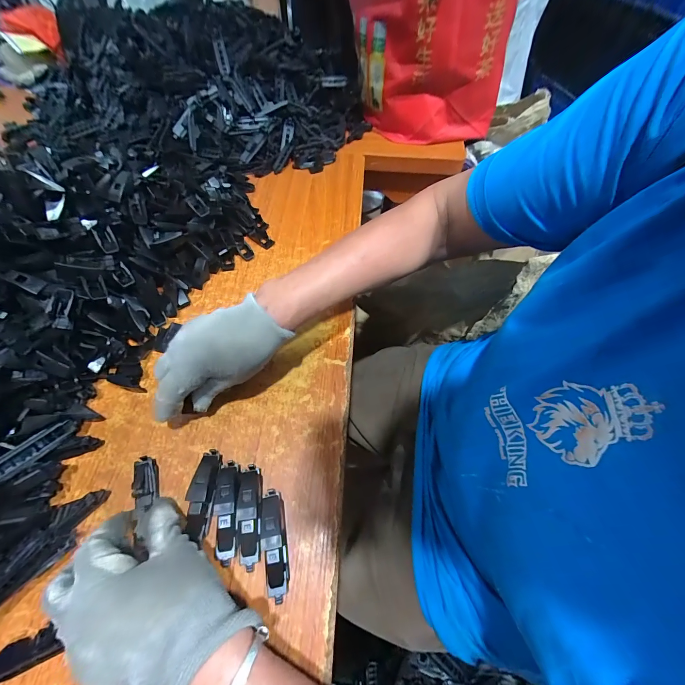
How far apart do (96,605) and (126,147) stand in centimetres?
64.1

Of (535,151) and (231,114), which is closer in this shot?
(535,151)

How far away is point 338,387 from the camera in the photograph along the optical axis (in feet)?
1.143

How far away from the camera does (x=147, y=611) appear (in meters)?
0.191

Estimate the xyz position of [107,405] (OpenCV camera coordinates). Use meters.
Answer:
(-0.257, 0.069, 0.335)

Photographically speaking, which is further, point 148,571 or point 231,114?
point 231,114

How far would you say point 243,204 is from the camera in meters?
0.469

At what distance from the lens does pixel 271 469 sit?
11.96 inches

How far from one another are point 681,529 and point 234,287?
0.448 meters

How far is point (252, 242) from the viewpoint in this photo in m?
0.460

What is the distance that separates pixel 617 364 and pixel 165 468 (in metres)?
0.382

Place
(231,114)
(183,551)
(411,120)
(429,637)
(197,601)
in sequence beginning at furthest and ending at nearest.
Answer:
(411,120)
(231,114)
(429,637)
(183,551)
(197,601)

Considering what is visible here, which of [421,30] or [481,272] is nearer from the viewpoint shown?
[481,272]

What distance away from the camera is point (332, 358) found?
367 millimetres

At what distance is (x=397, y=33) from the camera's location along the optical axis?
1.712 feet

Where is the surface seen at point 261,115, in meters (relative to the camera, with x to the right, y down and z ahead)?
(-0.147, -0.410, 0.554)

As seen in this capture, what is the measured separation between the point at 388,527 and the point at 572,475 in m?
0.224

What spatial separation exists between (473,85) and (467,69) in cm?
3.6

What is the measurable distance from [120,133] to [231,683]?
74.3 cm

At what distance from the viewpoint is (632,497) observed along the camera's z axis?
17.8 centimetres

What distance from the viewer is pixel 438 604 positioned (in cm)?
32.3

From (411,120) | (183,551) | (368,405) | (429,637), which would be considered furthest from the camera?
(411,120)

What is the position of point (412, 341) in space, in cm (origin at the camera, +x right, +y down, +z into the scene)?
(13.8, -0.1, 60.9)
